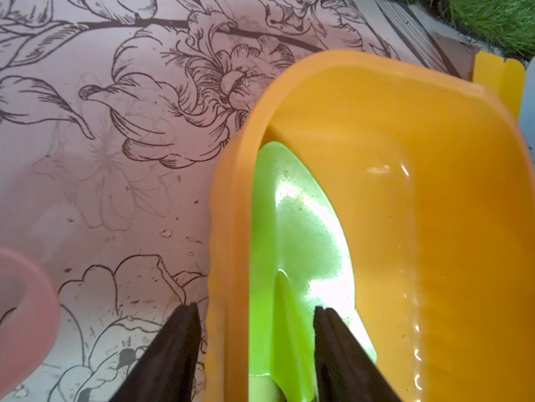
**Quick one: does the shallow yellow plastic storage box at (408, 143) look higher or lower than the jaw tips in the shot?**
Higher.

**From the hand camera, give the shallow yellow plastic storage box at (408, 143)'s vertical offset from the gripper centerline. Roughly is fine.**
2cm up.

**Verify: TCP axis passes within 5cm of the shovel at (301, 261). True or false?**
True.

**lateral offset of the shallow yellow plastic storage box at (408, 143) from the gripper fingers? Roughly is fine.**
9cm right.

